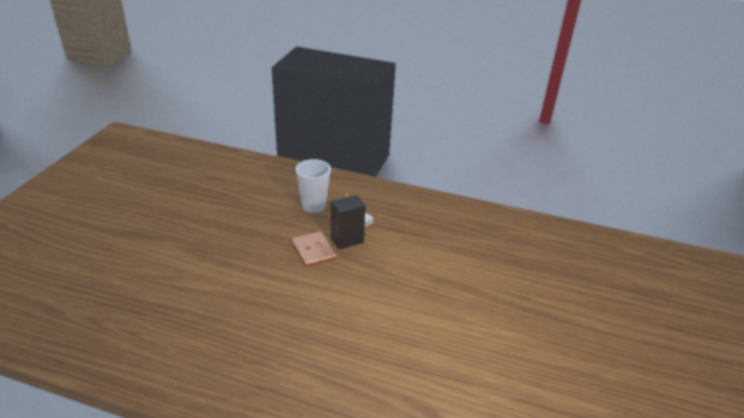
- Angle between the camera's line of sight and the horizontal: 35°
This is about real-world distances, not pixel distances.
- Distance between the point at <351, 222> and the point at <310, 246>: 3 inches
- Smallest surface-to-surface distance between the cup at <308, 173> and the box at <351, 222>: 3 inches
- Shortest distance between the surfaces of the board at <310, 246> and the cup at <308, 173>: 3 inches
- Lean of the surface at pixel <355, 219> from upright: 0°
